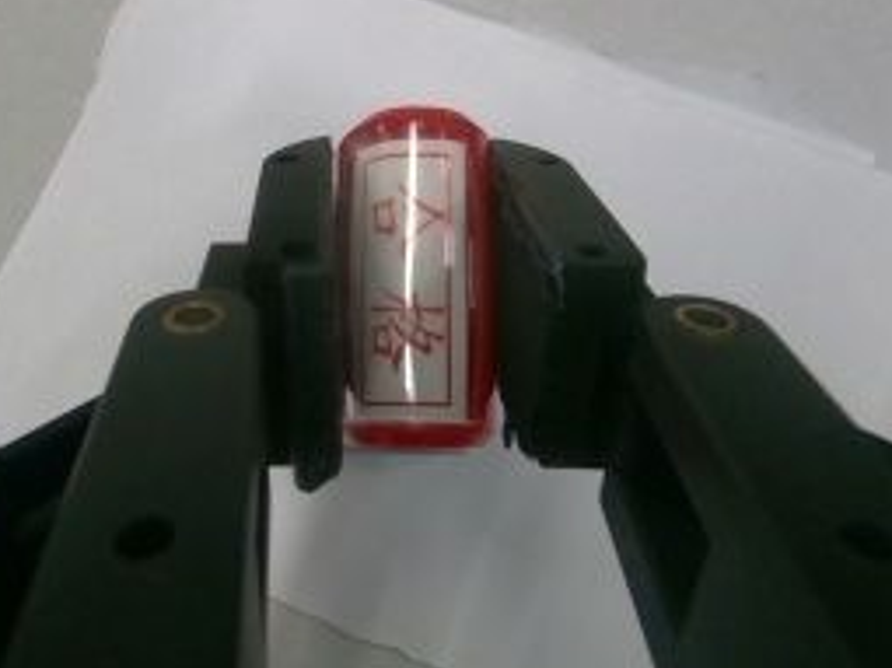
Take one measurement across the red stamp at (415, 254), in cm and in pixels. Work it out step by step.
Actual size: about 4.8 cm
Edges: (411, 106), (421, 449)
Size in the image = sqrt((421 - 411)^2 + (449 - 106)^2) = 343 px
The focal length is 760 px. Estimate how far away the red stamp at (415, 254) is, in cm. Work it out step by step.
Distance = focal length * actual size / size in the image = 760 * 4.8 / 343 = 10.6 cm
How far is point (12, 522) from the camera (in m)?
0.07
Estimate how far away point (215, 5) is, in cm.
14.5
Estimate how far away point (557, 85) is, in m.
0.14
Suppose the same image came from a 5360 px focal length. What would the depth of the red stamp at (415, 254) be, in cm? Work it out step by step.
Distance = focal length * actual size / size in the image = 5360 * 4.8 / 343 = 75.0 cm
